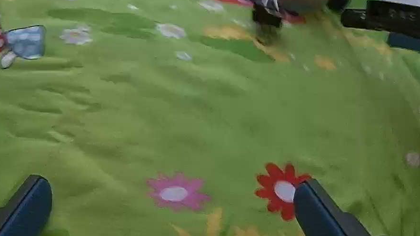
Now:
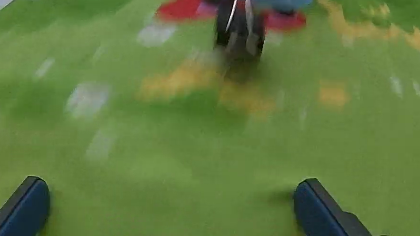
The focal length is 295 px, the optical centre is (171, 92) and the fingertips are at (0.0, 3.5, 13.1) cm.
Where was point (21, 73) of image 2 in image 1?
[110, 9]
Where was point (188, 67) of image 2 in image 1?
[234, 27]
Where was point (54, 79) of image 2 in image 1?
[140, 16]
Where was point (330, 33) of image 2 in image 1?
[322, 30]
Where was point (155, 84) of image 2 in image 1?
[215, 31]
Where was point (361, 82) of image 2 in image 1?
[342, 59]
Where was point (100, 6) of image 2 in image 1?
out of view
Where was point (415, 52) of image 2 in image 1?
[382, 56]
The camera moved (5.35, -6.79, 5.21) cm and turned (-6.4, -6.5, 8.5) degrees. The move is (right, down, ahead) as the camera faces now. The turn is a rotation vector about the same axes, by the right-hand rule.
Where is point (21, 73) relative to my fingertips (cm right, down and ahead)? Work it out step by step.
Same point in image 1: (110, 9)
Lens distortion: too large to triangulate
Estimated depth ≈ 14.8 cm
Right of the camera ≈ -8.3 cm
Down from the camera ≈ -1.0 cm
Offset = (right, down, depth) - fingertips = (-8.3, -1.0, 14.8) - (0.0, 3.5, 13.1) = (-8.3, -4.5, 1.7) cm
Between the fingers? no
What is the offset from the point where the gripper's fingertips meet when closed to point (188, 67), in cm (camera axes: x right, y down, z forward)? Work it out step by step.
Same point in image 1: (234, 27)
Lens distortion: small
With the camera's turn undone = (234, 27) rotated by (6.4, 6.5, -8.5) degrees = (259, -23)
Shift in y = -23 - 67 = -90 px
Pixels from centre = -23 - 92 = -115 px
Depth = (focal length × move down - pixels from centre × move ahead) / shift = (295 × (-6.79) - (-115) × 5.21) / (-90) = (-2003.05 - (-599.15)) / (-90) = -1403.9 / (-90) = 15.6 cm
Right of the camera = (x - centre x) × depth / focal length = (188 - 171) × 15.6 / 295 = 0.9 cm
Down from the camera = (y - centre y) × depth / focal length = (67 - 92) × 15.6 / 295 = -1.3 cm
Offset = (right, down, depth) - fingertips = (0.9, -1.3, 15.6) - (0.0, 3.5, 13.1) = (0.9, -4.8, 2.5) cm
Between the fingers? no
